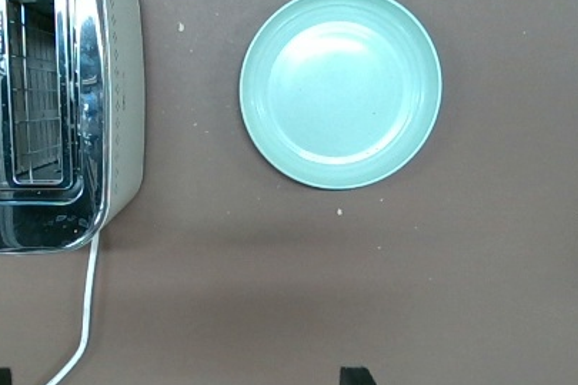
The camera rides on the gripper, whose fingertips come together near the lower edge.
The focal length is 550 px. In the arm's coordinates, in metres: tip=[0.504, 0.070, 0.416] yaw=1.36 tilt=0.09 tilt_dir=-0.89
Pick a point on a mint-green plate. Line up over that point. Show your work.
Mint-green plate: at (340, 77)
Going straight down, the gripper lands at: (226, 165)
Offset right in the picture ≈ 0.117 m
Offset up in the picture ≈ 0.088 m
Picture right, in the arm's axes = (cos(yaw), sin(yaw)) = (cos(1.36), sin(1.36)) = (0.209, 0.978)
Picture up, in the arm's axes = (-sin(yaw), cos(yaw)) = (-0.978, 0.209)
Move = offset right * picture right + offset up * picture up = 0.117 * (0.209, 0.978) + 0.088 * (-0.978, 0.209) = (-0.062, 0.133) m
New position = tip + move = (0.504, 0.070) + (-0.062, 0.133) = (0.442, 0.203) m
Distance to move = sqrt((-0.062)^2 + 0.133^2) = 0.147 m
Lined up before the move (within 0.02 m)? 0.147 >= 0.02, so no
